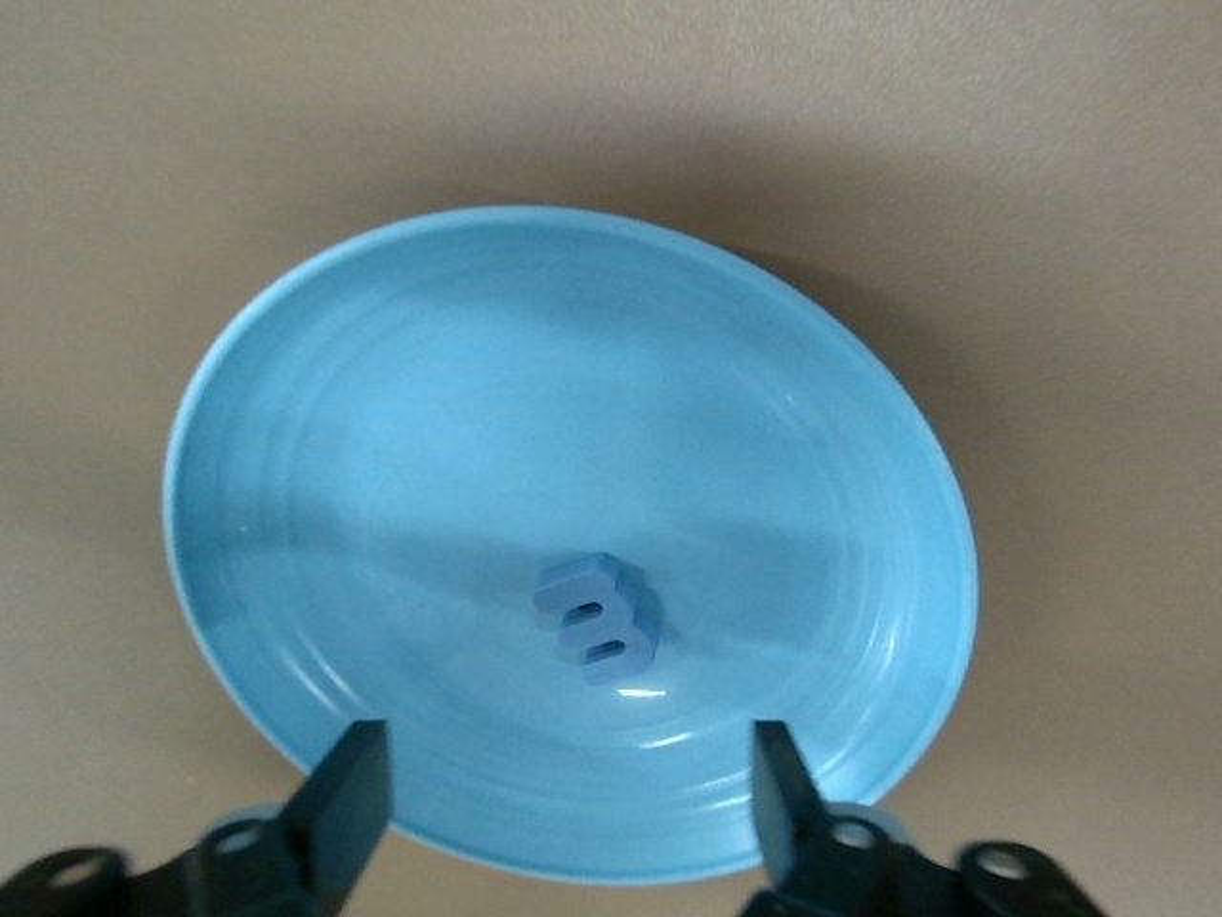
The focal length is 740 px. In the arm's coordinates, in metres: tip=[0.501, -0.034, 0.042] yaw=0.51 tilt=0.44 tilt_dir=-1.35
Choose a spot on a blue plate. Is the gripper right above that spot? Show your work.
Blue plate: at (363, 404)
Going straight down, the gripper lands at: (597, 626)
Gap right in the image ≈ -0.057 m
Gap up in the image ≈ 0.060 m
Image right, in the arm's axes = (cos(yaw), sin(yaw)) = (cos(0.51), sin(0.51)) = (0.873, 0.488)
Image up, in the arm's axes = (-sin(yaw), cos(yaw)) = (-0.488, 0.873)
Move = gap right * image right + gap up * image up = -0.057 * (0.873, 0.488) + 0.060 * (-0.488, 0.873) = (-0.079, 0.025) m
New position = tip + move = (0.501, -0.034) + (-0.079, 0.025) = (0.422, -0.009) m
Length of the move = sqrt((-0.079)^2 + 0.025^2) = 0.083 m
Lined up (within 0.02 m)? 0.083 >= 0.02, so no
